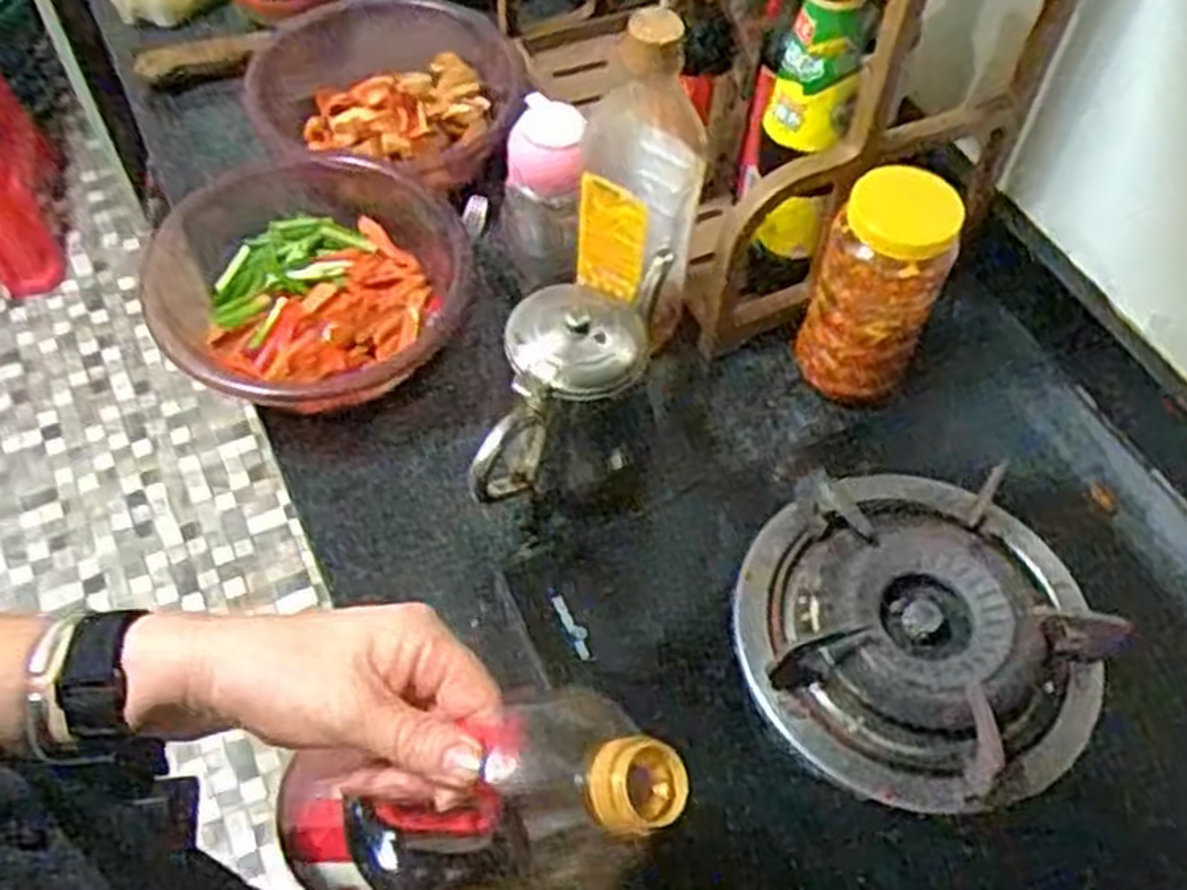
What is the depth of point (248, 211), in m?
0.758
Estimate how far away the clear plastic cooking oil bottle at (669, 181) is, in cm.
72.8
